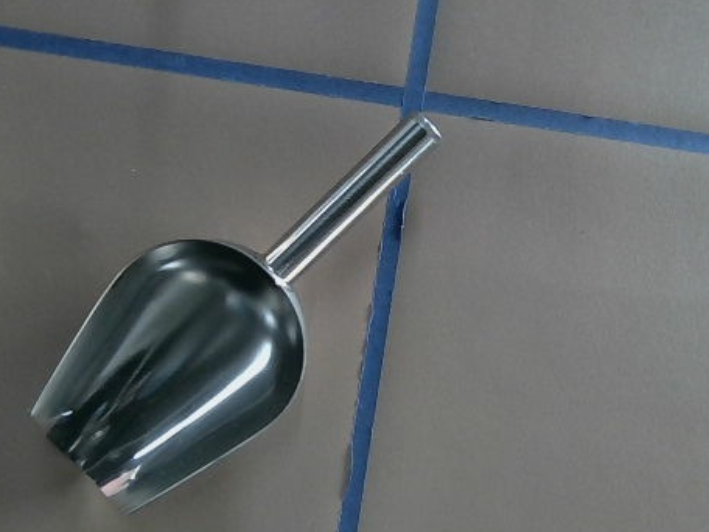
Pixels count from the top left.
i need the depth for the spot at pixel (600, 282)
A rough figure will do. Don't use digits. thirty-seven centimetres
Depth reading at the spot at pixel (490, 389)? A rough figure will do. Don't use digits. thirty-seven centimetres
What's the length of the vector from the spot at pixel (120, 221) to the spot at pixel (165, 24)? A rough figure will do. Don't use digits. ten centimetres
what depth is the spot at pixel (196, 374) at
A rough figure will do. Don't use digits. thirty-three centimetres
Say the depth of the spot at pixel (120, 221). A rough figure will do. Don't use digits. thirty-six centimetres
